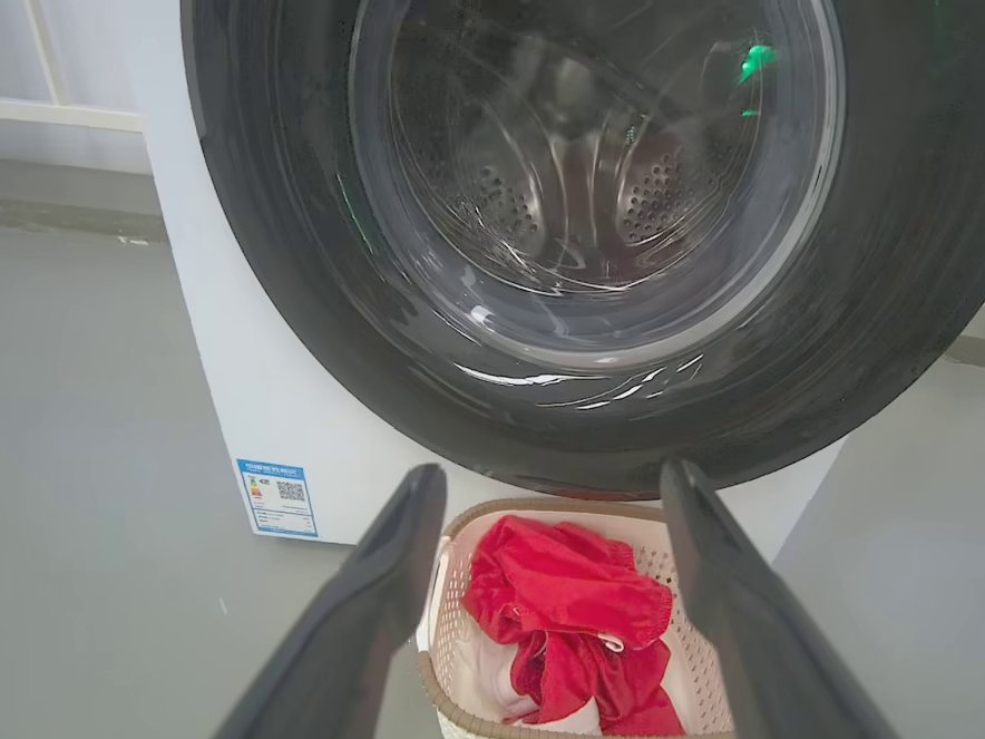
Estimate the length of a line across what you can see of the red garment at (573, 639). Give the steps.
Physical size ≈ 15.6 cm
Endpoints: (573, 524), (573, 712)
Size in pixels = 712 - 524 = 188 px
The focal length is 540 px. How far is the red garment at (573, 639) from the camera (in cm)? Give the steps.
Distance = focal length * physical size / size in pixels = 540 * 15.6 / 188 = 44.8 cm
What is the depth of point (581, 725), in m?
0.410
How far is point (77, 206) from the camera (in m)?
1.021
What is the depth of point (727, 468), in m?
0.387
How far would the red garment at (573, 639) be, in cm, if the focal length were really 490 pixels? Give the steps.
Distance = focal length * physical size / size in pixels = 490 * 15.6 / 188 = 40.7 cm
